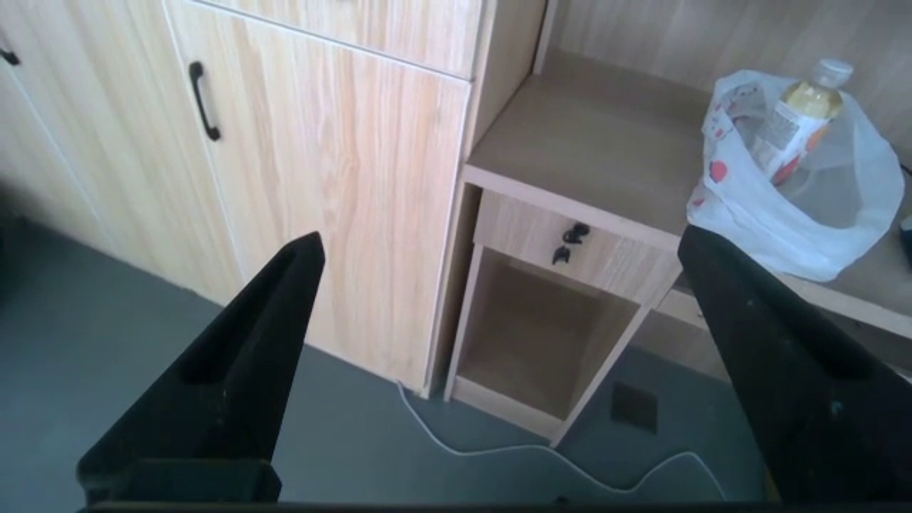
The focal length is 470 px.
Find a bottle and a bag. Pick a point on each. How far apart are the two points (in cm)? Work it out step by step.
Bottle: at (808, 106), depth ≈ 56.0 cm
Bag: at (805, 225), depth ≈ 48.6 cm
Offset across the image ≈ 16.0 cm
Depth offset = 56.0 − 48.6 = 7.4 cm
Total distance = √(offset across the image² + depth offset²) = √(16.0² + 7.4²) = 17.6 cm
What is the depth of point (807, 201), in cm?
61.3
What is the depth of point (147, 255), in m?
1.049
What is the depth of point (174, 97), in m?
0.697
